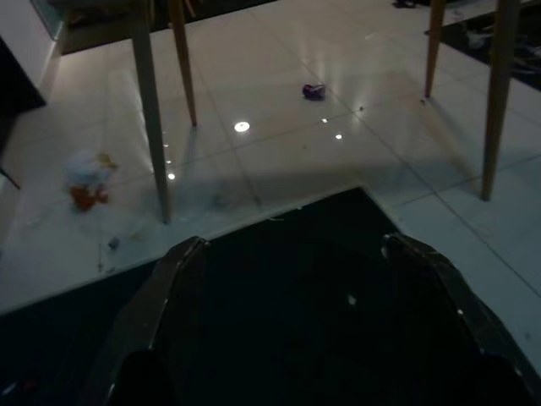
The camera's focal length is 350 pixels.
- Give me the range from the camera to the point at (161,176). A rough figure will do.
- ~970 mm
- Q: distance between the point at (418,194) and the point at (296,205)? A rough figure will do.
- ~375 mm
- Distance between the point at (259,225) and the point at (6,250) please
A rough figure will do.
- ~804 mm
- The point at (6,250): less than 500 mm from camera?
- No
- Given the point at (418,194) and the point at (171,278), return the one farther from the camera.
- The point at (418,194)
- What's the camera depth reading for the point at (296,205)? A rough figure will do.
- ~1072 mm
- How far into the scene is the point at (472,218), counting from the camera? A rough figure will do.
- ~976 mm
